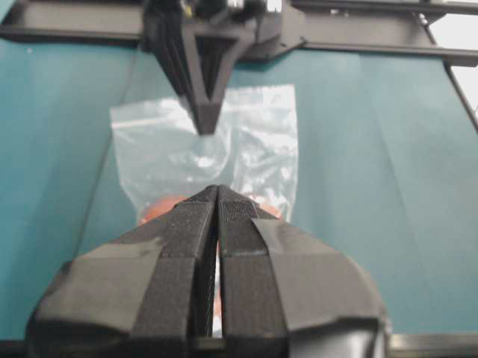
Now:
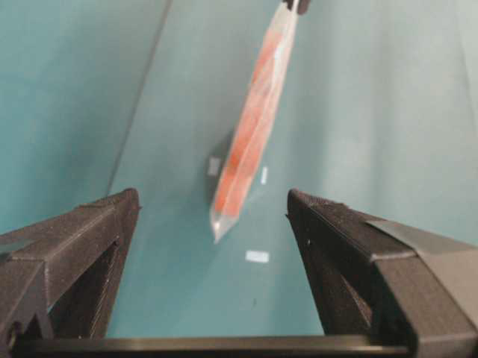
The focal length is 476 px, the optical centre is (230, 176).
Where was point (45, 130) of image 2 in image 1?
out of view
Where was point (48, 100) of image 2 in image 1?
[0, 215]
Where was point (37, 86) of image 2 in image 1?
out of view
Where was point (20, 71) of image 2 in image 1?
out of view
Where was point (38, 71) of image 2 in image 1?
out of view
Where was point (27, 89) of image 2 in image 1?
out of view
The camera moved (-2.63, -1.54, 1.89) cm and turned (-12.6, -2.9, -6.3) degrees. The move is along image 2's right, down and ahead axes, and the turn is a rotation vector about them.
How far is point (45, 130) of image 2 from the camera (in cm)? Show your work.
In image 1: out of view, so can't triangulate
Depth by eye ≈ 43.2 cm
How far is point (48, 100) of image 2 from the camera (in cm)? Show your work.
In image 1: (0, 215)
Lens distortion: small
With the camera's turn undone = (0, 215) rotated by (12.6, 2.9, 6.3) degrees = (29, 86)
Shift in x = 29 − 48 = -19 px
Pixels from centre = 29 − 230 = -201 px
Depth = (focal length × move right − pixels from centre × move ahead) / shift = (476 × (-2.63) − (-201) × 1.89) / (-19) = (-1251.88 − (-379.89)) / (-19) = -871.99 / (-19) = 45.9 cm
